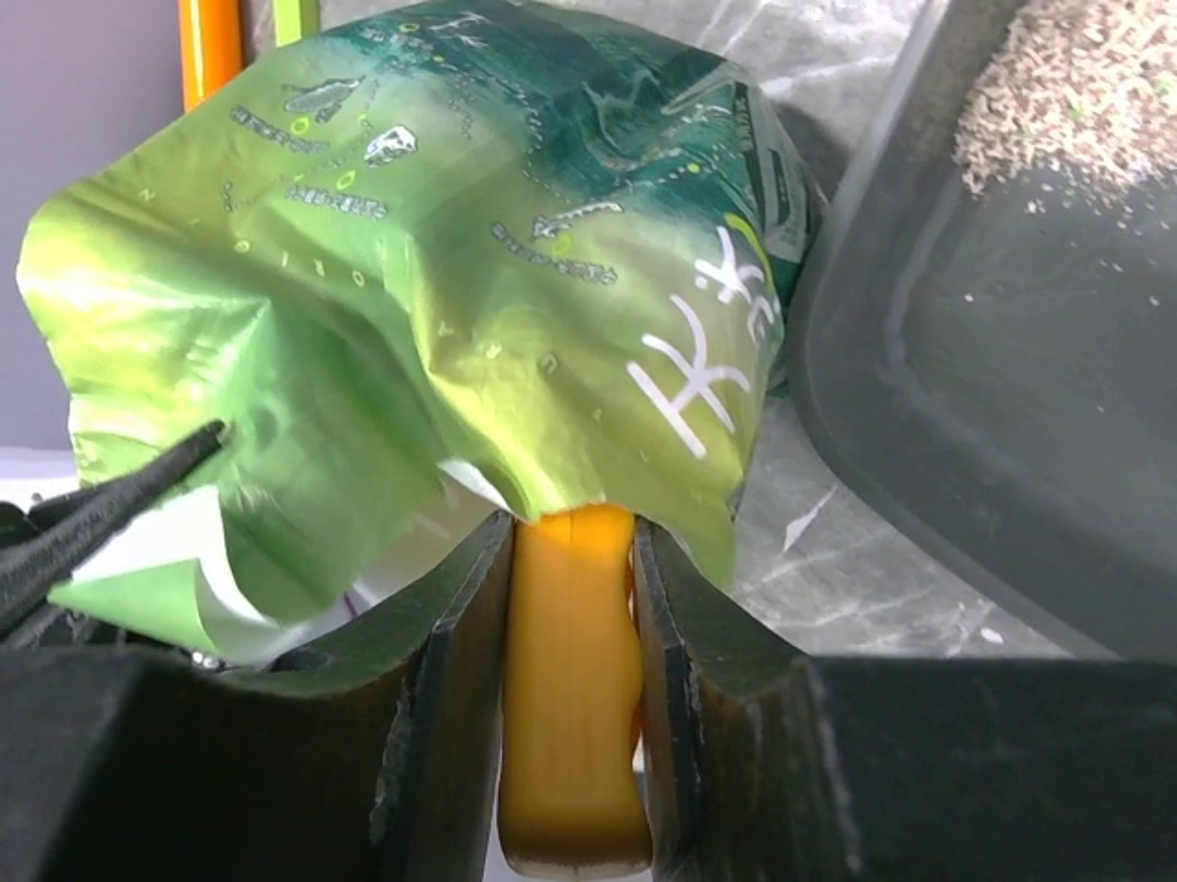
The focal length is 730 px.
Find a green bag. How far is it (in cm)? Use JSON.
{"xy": [460, 276], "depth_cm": 16.4}
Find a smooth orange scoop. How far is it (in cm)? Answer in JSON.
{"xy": [574, 735], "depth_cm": 10.8}
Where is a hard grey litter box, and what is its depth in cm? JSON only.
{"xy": [918, 423], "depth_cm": 27.3}
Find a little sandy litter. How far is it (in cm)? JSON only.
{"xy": [1076, 92], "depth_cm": 23.1}
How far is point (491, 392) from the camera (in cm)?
14.8
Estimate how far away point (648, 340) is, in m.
0.165
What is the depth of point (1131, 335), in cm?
23.8
